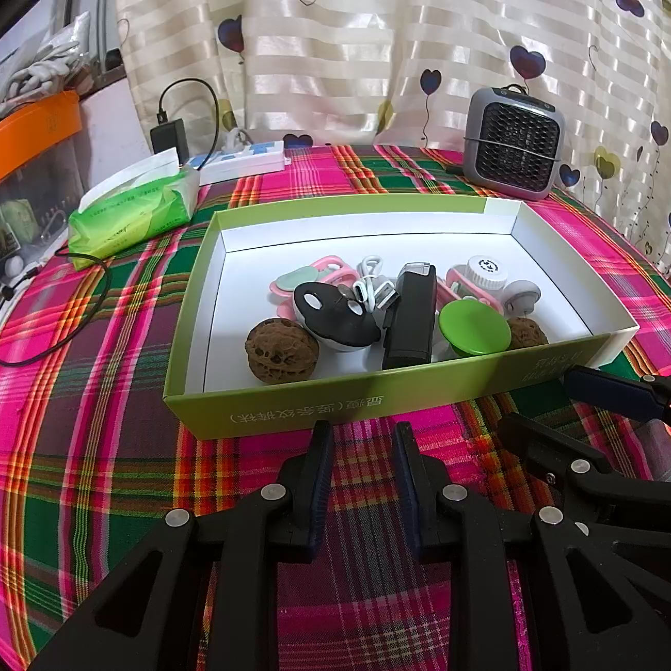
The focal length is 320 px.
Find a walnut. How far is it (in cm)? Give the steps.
Position in the image: (283, 352)
Opposite edges: (247, 354), (318, 345)
Size in the image = √((318 - 247)² + (354 - 345)²) = 72 px
Physical size ≈ 3.1 cm
Distance = focal length × physical size / size in the image = 320 × 3.1 / 72 = 13.8 cm
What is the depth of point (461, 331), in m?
0.129
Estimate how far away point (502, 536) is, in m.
0.063
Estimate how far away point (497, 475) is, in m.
0.120
